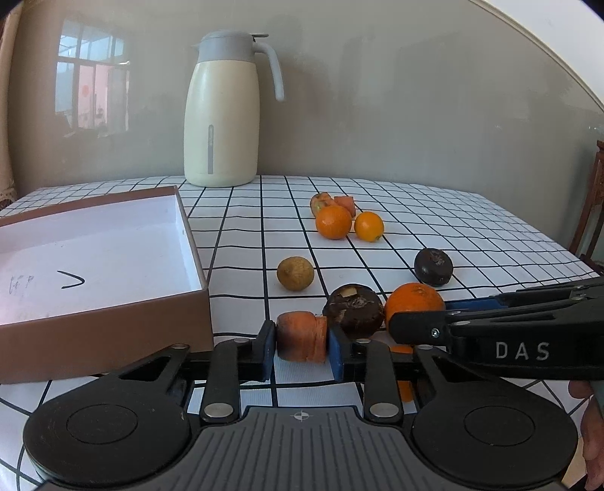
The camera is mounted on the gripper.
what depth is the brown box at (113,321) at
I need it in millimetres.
~117 mm
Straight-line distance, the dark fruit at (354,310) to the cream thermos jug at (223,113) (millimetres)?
~377 mm
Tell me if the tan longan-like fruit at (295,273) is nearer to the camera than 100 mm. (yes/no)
No
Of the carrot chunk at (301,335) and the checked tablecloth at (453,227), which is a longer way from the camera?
The checked tablecloth
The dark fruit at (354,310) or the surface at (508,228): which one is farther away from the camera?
The surface at (508,228)
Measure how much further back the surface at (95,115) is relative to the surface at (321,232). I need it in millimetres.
~123 mm
